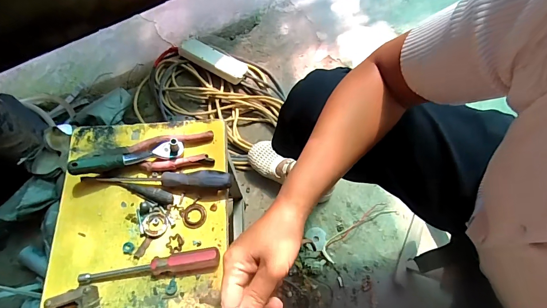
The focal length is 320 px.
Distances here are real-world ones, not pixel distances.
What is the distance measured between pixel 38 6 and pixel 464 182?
105.8cm

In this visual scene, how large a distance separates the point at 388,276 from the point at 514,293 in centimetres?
53.5

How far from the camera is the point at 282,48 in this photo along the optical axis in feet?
3.569

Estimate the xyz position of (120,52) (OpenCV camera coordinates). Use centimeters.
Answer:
(-54.6, -36.0, 115.6)

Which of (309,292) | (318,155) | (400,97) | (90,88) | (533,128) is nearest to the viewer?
(533,128)

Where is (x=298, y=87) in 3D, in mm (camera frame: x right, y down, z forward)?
(39, -104, 503)

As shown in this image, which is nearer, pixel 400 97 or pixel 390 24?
pixel 400 97

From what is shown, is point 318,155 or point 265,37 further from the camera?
point 265,37

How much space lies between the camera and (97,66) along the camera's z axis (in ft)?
3.884

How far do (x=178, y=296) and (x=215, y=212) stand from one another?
0.375 feet

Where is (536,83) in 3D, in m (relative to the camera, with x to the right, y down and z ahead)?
(0.184, -0.049, 0.227)

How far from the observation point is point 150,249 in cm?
43.4

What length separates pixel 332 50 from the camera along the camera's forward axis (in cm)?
107.7

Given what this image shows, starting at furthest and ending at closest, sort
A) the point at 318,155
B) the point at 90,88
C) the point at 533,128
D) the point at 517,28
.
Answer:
the point at 90,88
the point at 318,155
the point at 533,128
the point at 517,28

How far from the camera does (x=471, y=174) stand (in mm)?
464

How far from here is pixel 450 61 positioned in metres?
0.289

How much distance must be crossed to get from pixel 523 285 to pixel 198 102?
2.963 feet

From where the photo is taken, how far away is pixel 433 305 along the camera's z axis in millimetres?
754

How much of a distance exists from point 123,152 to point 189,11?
0.895 metres

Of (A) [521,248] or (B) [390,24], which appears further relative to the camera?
(B) [390,24]

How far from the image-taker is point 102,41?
1.139 m

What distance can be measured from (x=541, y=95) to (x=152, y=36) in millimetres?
1195

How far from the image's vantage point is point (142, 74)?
114.1 cm
